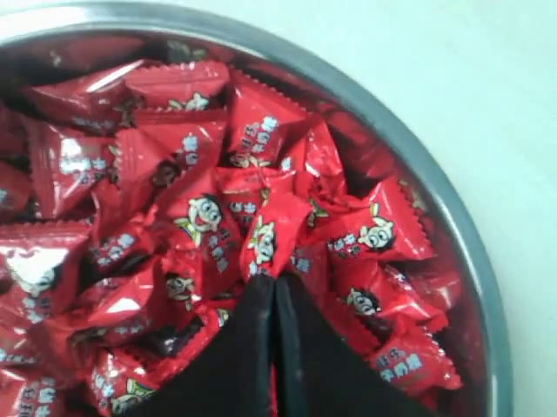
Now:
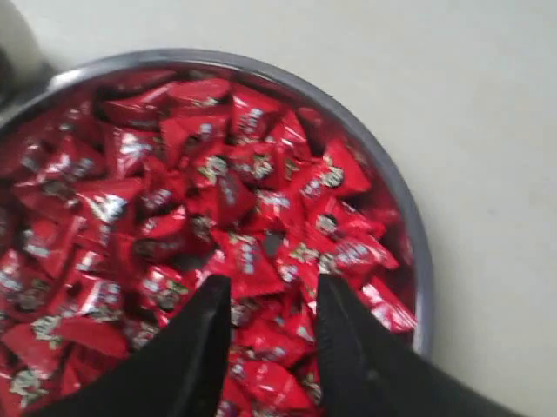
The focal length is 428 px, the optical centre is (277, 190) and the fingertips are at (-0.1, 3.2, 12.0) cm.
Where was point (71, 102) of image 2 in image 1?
out of view
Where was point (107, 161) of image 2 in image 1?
[35, 183]
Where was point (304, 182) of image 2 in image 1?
[334, 235]
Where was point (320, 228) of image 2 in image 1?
[351, 306]
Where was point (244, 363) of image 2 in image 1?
out of view
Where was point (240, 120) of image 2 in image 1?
[244, 132]
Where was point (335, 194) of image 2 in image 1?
[378, 259]
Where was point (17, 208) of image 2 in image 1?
out of view
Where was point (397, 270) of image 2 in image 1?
[458, 388]
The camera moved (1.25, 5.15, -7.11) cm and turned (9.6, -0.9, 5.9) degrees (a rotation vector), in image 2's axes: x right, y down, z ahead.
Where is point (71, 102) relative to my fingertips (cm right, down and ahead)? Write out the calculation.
Same point in image 1: out of view, so can't triangulate
Depth ≈ 20.0 cm
Right of the camera = (x - centre x) · depth / focal length = (71 - 277) · 20.0 / 428 = -9.6 cm
Down from the camera = (y - centre y) · depth / focal length = (102 - 190) · 20.0 / 428 = -4.1 cm
Offset = (right, down, depth) - fingertips = (-9.6, -4.1, 20.0) - (-0.1, 3.2, 12.0) = (-9.5, -7.3, 8.0) cm
Would the fingertips close on that exact spot? no
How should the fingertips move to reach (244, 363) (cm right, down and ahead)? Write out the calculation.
Same point in image 1: out of view, so can't triangulate
Depth ≈ 19.0 cm
Right of the camera = (x - centre x) · depth / focal length = (244 - 277) · 19.0 / 428 = -1.5 cm
Down from the camera = (y - centre y) · depth / focal length = (363 - 190) · 19.0 / 428 = 7.7 cm
Offset = (right, down, depth) - fingertips = (-1.5, 7.7, 19.0) - (-0.1, 3.2, 12.0) = (-1.4, 4.5, 7.0) cm
Would the fingertips close on that exact spot? no
